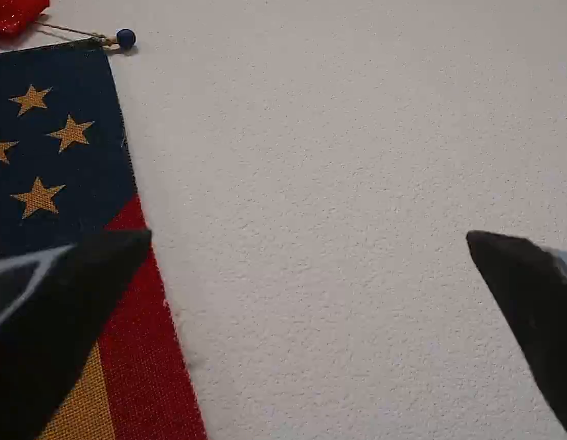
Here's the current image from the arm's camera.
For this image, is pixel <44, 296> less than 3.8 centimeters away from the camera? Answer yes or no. no
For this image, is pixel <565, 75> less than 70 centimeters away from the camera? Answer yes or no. yes
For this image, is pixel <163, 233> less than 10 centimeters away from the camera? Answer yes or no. no
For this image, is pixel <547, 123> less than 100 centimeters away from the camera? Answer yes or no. yes
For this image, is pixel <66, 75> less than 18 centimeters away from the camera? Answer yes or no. no
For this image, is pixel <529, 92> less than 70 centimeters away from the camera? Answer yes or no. yes
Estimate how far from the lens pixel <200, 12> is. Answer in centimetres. 52.8 centimeters, roughly.
